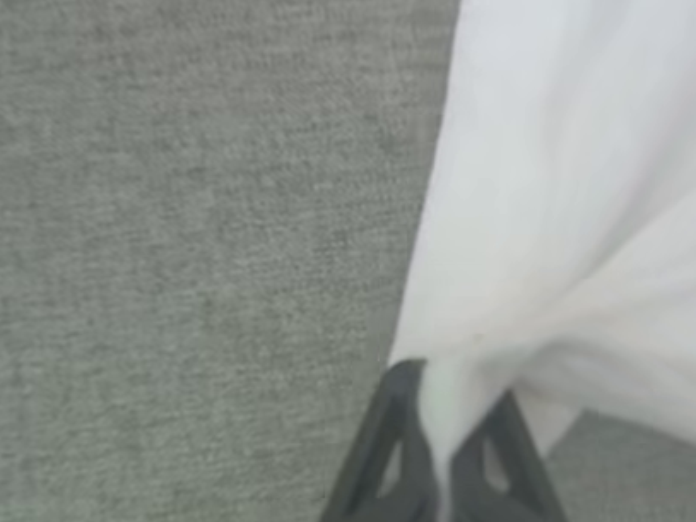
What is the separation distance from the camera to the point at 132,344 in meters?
0.14

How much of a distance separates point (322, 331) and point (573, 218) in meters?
0.04

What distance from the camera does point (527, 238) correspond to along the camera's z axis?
0.12 m

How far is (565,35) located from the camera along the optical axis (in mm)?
130

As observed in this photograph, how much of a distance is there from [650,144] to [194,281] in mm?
75

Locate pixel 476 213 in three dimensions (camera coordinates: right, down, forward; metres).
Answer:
(0.019, -0.007, 0.126)

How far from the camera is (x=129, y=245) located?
142mm

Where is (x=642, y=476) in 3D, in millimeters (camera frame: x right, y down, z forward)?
(46, 34, 125)

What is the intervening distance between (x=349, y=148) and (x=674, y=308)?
5.9 cm

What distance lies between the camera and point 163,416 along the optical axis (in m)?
0.14

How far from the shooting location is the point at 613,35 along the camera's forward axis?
0.423ft

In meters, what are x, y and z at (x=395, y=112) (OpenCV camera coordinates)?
(0.008, -0.025, 0.143)

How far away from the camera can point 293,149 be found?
14.3 centimetres

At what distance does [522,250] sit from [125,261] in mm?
64

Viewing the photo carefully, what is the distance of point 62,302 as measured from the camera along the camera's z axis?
0.14 m

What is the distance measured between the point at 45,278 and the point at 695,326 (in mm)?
102

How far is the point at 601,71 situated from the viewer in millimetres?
127

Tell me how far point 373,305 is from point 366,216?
15mm
